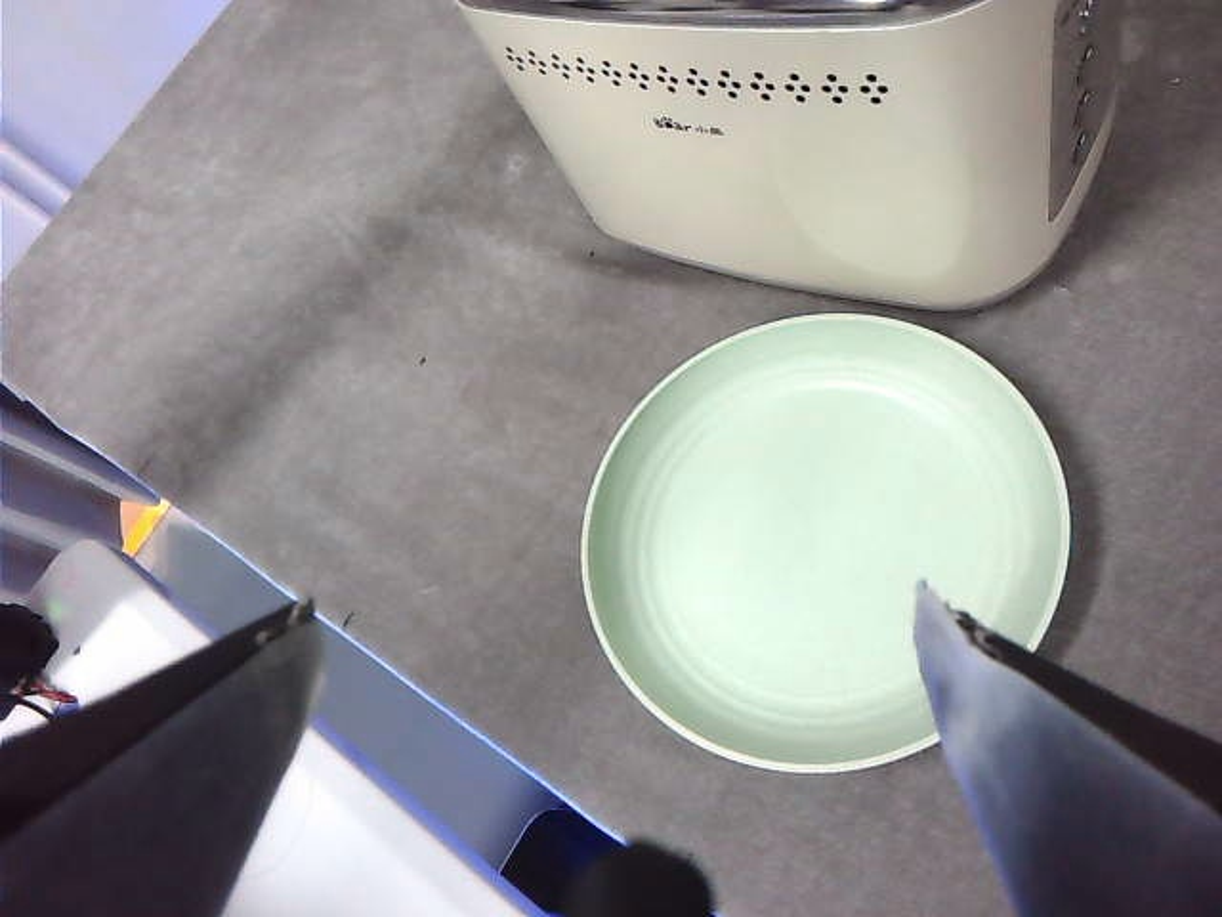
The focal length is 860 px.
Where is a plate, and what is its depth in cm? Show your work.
Position in the image: (825, 463)
Endpoints: (645, 705), (998, 372)
Size in pixels = sqrt((998 - 645)^2 + (705 - 372)^2) = 485 px
Real size: about 19.9 cm
Depth = focal length * real size / size in pixels = 860 * 19.9 / 485 = 35.3 cm
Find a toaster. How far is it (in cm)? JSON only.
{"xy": [888, 151], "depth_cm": 30.6}
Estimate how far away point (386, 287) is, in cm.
55.7
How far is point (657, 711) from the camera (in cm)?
35.0
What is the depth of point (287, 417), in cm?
53.9
